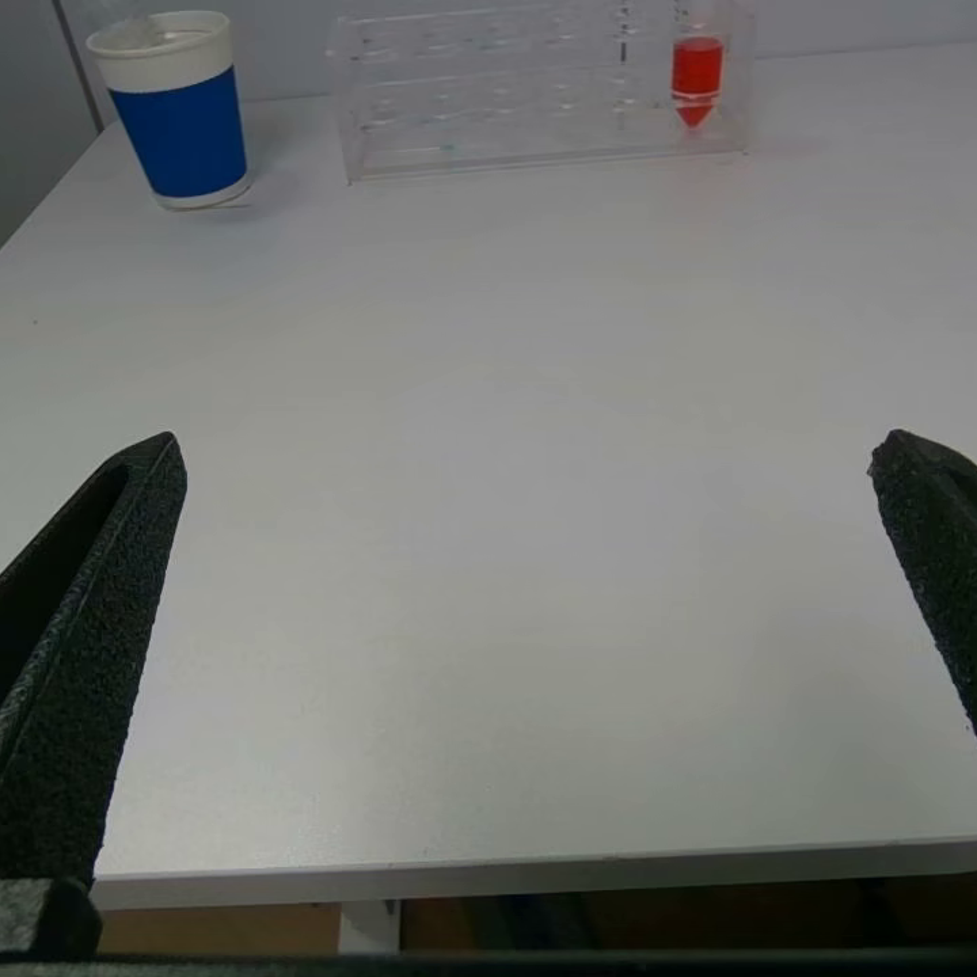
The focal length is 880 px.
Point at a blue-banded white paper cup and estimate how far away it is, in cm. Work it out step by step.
Location: (167, 69)
Opposite edges: (120, 117), (238, 103)
Span in pixels = √((238 - 120)² + (117 - 103)²) = 119 px
True span ≈ 6.6 cm
Depth = focal length · true span / span in pixels = 880 · 6.6 / 119 = 48.8 cm
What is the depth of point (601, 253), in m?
0.447
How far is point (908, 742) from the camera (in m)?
0.227
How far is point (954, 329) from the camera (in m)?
0.368
